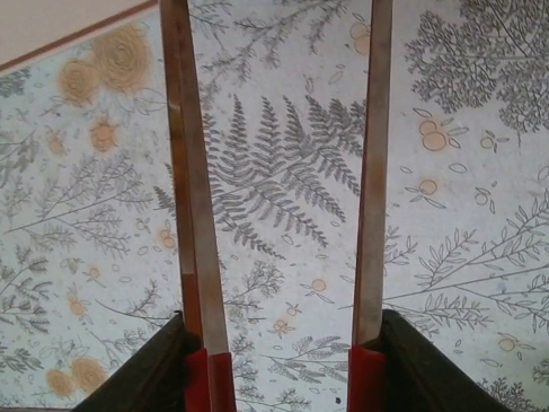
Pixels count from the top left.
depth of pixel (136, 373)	6.7 centimeters
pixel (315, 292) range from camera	27.0 centimeters
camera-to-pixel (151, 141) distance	28.0 centimeters
